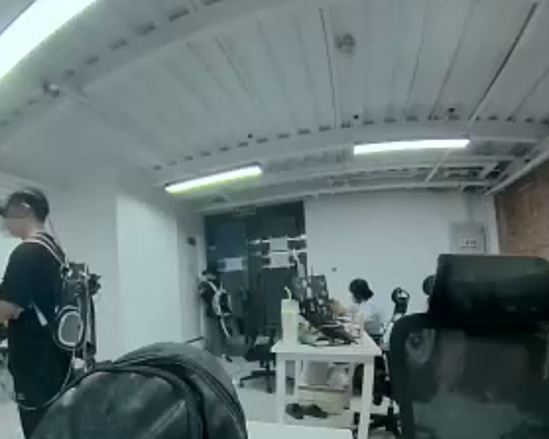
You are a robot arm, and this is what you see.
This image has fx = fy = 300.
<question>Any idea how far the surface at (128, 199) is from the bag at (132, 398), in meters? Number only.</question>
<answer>3.655</answer>
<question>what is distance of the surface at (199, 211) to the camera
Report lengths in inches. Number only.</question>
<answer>205.9</answer>
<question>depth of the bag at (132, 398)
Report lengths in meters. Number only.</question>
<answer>0.226</answer>
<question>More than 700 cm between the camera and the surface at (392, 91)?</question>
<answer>Nope.</answer>
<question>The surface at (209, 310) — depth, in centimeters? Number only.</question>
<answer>481.7</answer>
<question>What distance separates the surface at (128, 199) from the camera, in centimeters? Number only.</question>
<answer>347.5</answer>
